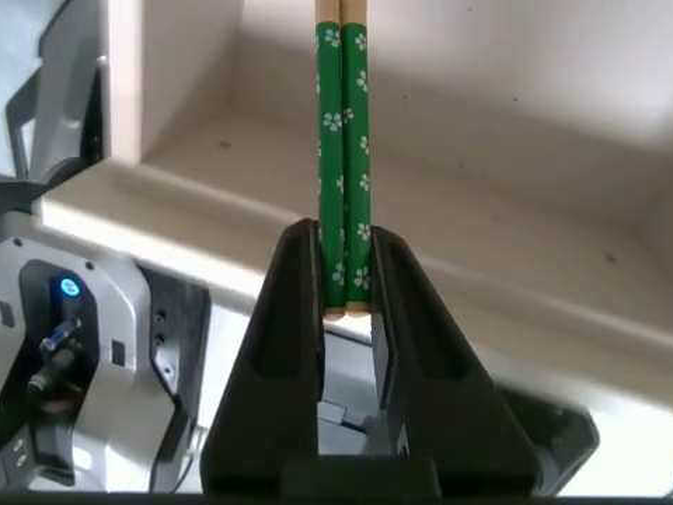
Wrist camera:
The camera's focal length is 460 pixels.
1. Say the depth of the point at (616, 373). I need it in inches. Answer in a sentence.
It's about 8.6 inches away.
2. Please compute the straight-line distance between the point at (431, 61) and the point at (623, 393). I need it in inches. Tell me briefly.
About 8.7 inches apart.
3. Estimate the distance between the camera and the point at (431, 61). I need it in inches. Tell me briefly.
About 11.9 inches.
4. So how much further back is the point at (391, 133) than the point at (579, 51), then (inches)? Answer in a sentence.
My estimate is 2.0 inches.
